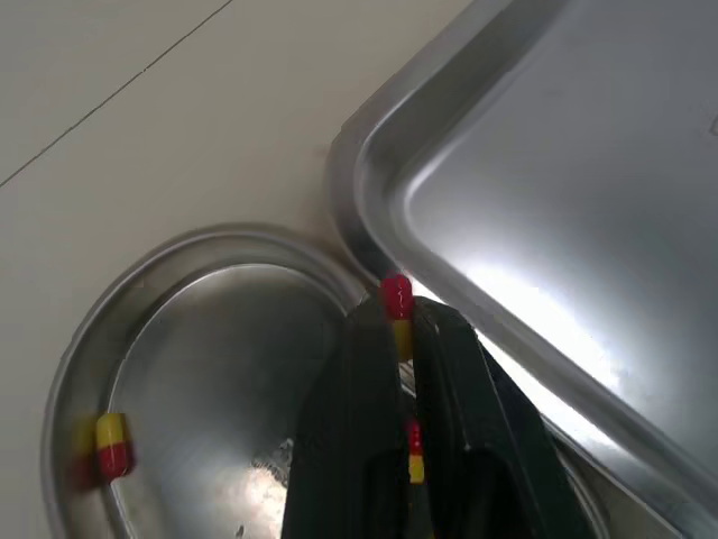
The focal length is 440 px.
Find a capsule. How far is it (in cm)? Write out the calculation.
Position in the image: (116, 457)
Edge pixels: (110, 413), (117, 478)
Size in pixels = √((117 - 110)² + (478 - 413)²) = 65 px
Real size ≈ 2.1 cm
Distance = focal length · real size / size in pixels = 440 · 2.1 / 65 = 14.2 cm
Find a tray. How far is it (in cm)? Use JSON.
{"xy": [530, 168], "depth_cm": 18.1}
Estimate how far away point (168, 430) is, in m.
0.157
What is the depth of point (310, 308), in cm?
16.1
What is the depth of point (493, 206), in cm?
17.5
